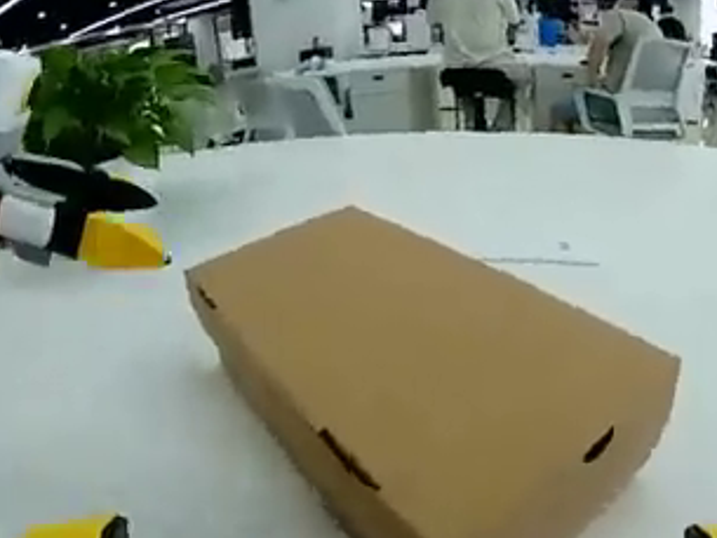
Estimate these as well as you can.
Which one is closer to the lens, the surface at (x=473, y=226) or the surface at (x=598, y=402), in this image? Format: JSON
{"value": "surface at (x=598, y=402)"}

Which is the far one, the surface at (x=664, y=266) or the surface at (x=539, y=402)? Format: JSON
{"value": "surface at (x=664, y=266)"}

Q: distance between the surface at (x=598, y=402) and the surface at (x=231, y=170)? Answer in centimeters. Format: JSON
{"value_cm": 92.5}

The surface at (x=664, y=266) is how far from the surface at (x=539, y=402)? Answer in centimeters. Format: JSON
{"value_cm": 36.3}

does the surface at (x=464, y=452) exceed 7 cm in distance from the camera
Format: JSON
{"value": true}

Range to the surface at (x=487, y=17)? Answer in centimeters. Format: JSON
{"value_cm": 232.3}

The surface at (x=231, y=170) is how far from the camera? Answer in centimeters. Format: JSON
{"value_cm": 99.2}

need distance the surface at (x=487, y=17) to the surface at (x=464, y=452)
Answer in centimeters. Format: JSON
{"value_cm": 264.9}

